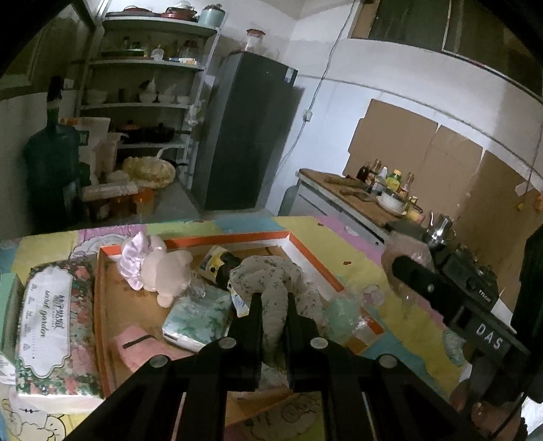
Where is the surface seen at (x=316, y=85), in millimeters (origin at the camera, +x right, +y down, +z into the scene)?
(400, -1237, 1741)

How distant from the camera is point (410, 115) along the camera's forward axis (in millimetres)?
1140

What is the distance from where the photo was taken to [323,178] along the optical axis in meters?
1.203

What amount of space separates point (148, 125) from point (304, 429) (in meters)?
2.122

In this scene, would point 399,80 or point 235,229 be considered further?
point 399,80

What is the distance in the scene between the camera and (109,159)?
989mm

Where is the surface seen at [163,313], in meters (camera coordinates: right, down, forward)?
(-0.115, 0.096, 0.202)

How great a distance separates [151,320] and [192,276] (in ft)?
0.221

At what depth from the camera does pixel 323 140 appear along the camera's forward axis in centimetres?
175.9

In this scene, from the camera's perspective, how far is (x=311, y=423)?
5.41 inches

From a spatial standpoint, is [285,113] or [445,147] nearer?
[445,147]

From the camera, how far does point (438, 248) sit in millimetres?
720

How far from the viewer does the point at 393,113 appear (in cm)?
123.5

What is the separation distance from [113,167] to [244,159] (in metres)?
1.151

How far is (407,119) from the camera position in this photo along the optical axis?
3.814 ft

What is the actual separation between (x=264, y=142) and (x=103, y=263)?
1920 millimetres

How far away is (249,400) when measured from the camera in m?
0.148

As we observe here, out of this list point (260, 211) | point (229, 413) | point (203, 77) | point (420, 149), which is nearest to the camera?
point (229, 413)

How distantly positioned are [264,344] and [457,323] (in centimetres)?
10.5

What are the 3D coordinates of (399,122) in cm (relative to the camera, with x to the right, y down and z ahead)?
(84.3, -67.5, 121.1)

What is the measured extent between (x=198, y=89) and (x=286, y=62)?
43.99 inches

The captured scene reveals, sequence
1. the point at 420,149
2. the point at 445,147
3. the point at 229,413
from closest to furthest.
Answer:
the point at 229,413, the point at 445,147, the point at 420,149

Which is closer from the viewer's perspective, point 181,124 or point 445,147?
point 445,147
